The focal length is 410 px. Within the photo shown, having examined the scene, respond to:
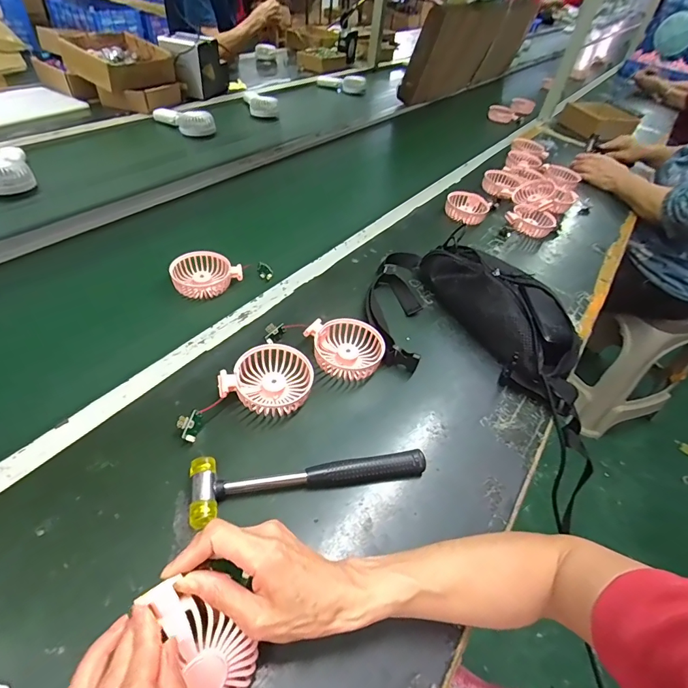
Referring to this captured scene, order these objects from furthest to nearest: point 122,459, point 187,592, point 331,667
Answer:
point 122,459 > point 331,667 > point 187,592

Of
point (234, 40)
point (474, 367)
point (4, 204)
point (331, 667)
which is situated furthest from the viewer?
point (234, 40)

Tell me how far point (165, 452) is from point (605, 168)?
1242 mm

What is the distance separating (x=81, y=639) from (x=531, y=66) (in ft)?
9.15

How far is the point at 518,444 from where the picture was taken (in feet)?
1.63

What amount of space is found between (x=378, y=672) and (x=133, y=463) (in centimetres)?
29.0

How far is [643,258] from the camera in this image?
1.10 m

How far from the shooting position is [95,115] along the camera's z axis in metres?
1.09

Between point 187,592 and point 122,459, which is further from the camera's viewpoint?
point 122,459

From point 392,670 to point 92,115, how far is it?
4.449ft

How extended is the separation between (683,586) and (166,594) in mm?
331

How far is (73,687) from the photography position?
0.23 meters

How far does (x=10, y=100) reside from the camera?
1.05m

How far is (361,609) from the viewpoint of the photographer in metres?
0.30

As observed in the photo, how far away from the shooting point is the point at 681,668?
224 mm

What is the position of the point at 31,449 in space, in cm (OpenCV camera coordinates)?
(-31.8, 10.7, 41.4)

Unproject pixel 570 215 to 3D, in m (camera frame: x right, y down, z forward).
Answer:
(0.577, -0.327, 1.041)

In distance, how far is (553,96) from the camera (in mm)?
1447

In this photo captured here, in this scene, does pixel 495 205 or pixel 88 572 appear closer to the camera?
pixel 88 572

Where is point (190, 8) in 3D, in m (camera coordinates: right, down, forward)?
(-0.513, -1.125, 1.366)

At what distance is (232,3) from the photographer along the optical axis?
1501 millimetres

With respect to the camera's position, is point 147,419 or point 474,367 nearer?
point 147,419

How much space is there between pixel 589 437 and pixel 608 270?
2.666 ft
